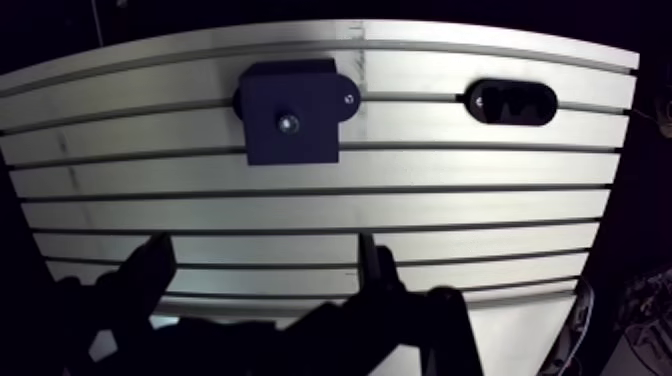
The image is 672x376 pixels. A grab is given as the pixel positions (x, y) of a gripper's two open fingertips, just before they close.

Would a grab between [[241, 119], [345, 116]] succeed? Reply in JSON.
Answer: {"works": true}

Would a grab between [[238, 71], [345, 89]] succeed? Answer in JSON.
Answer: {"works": true}

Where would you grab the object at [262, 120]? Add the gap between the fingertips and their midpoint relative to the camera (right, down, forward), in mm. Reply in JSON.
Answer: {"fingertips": [[239, 114], [346, 109]], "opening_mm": 90, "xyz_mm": [-33, -72, 311]}

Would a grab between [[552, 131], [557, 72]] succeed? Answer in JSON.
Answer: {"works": false, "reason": "slips"}

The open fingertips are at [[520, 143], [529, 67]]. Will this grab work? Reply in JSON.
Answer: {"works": true}

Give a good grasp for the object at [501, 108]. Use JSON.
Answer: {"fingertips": [[511, 131], [516, 76]]}

